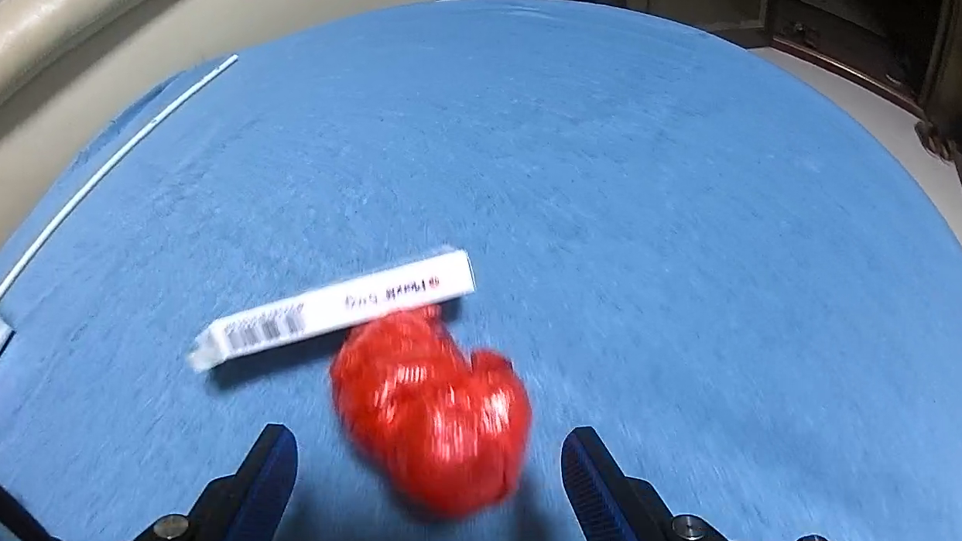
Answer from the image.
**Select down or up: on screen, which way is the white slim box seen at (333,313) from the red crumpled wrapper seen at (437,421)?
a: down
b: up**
b

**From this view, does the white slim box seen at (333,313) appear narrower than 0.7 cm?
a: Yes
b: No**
b

